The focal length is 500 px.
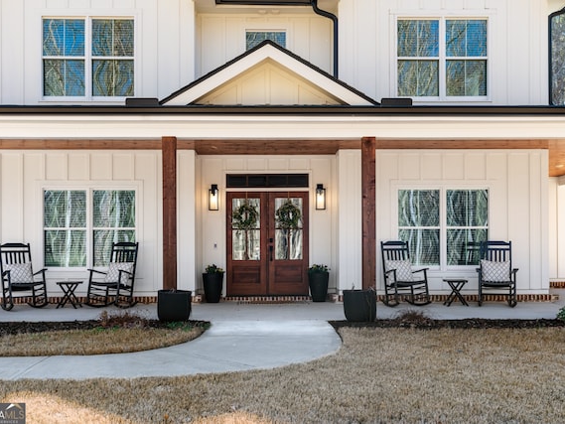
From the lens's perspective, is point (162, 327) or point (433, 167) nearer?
point (162, 327)

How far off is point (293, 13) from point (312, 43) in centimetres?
75

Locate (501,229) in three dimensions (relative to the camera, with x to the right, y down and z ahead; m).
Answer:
(4.45, 0.36, 10.06)

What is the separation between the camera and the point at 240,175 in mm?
10511

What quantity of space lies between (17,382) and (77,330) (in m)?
2.43

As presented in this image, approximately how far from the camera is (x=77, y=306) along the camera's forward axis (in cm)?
938

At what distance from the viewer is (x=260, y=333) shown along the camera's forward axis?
23.1 feet

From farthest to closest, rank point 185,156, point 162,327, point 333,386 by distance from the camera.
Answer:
point 185,156, point 162,327, point 333,386

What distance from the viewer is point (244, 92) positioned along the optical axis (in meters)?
9.11

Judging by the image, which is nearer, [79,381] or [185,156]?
[79,381]

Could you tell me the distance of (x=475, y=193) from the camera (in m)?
10.2

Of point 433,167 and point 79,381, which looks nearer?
point 79,381

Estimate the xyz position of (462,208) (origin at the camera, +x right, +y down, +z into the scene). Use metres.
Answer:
(3.67, -0.08, 10.13)

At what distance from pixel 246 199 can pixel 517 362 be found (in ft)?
21.1

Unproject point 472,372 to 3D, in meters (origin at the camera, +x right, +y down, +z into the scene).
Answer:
(1.91, 1.62, 4.99)

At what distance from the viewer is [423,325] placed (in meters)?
7.37

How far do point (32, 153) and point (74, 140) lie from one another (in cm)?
180

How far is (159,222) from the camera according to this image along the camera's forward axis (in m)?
9.89

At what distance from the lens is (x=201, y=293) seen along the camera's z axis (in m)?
10.4

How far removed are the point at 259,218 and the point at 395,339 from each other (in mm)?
4795

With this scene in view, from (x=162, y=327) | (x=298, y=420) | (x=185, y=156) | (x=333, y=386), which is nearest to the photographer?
(x=298, y=420)

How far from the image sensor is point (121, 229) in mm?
9906

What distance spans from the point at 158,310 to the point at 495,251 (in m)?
6.67
